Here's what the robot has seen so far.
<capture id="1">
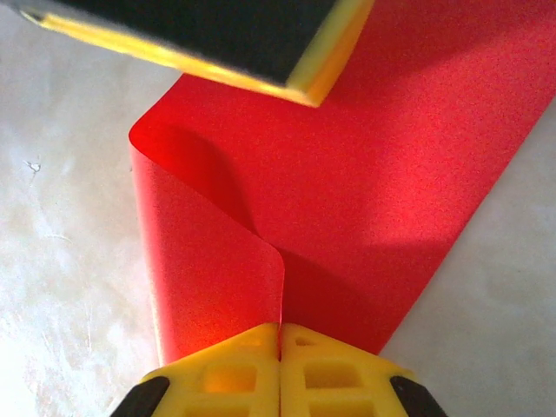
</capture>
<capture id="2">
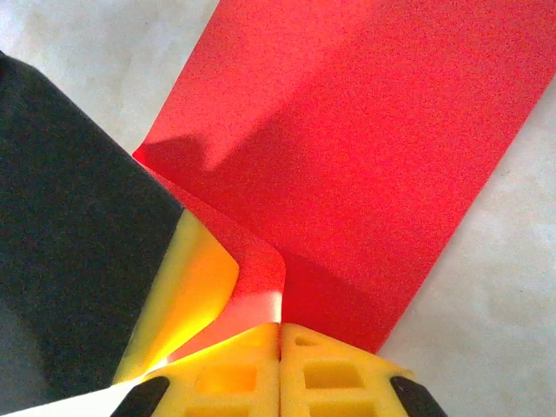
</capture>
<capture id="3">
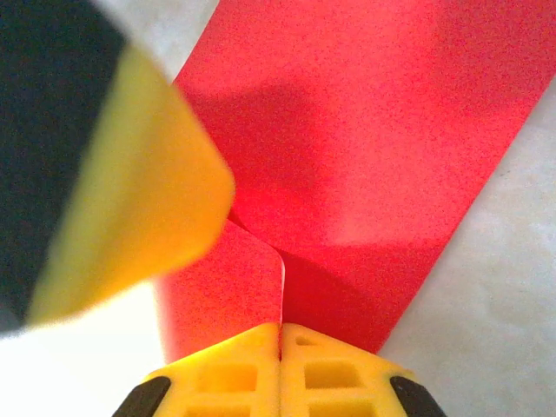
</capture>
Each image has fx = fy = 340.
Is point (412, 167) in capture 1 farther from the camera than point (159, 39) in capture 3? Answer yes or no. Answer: no
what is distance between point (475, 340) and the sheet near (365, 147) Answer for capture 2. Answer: approx. 2.2 inches
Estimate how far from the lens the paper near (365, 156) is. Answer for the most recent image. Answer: approx. 3.7 inches
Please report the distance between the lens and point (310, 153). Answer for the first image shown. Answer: approx. 3.8 inches
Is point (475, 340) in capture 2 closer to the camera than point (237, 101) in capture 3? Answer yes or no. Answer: yes
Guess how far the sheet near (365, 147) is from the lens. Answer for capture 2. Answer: approx. 3.7 inches
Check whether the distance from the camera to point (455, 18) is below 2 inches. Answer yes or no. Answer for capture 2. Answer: no
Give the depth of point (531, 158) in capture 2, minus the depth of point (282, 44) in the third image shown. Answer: -0.9 inches
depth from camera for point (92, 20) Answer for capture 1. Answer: approx. 1.5 inches
